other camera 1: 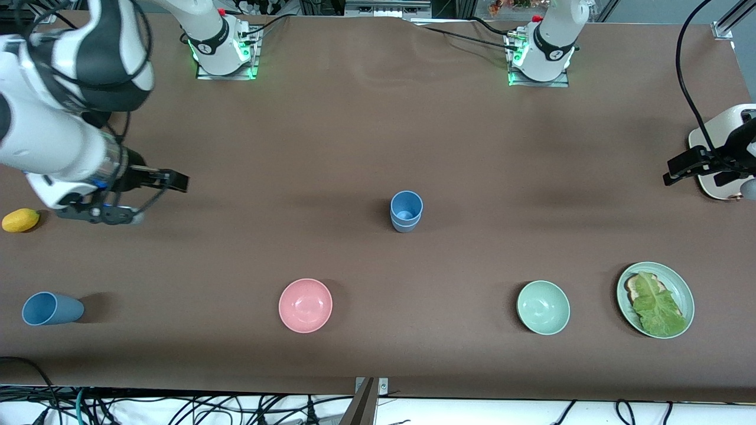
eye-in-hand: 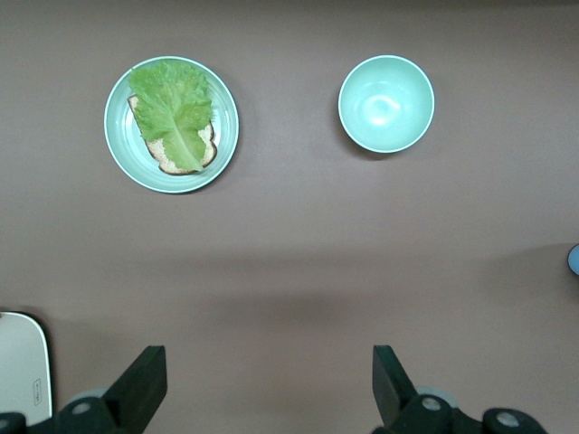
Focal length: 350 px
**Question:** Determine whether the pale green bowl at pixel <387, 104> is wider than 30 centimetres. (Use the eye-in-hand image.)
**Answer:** no

